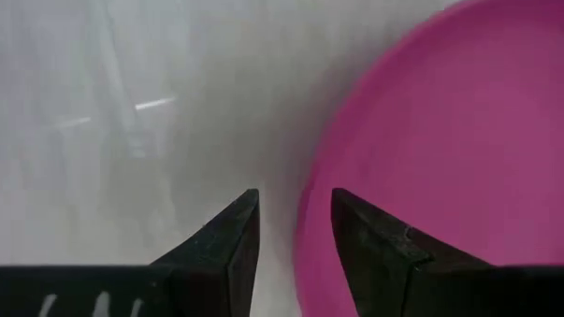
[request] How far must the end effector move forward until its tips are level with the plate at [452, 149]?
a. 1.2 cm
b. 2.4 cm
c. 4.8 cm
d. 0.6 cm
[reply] c. 4.8 cm
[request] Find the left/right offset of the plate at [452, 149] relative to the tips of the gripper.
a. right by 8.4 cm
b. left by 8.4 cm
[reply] a. right by 8.4 cm
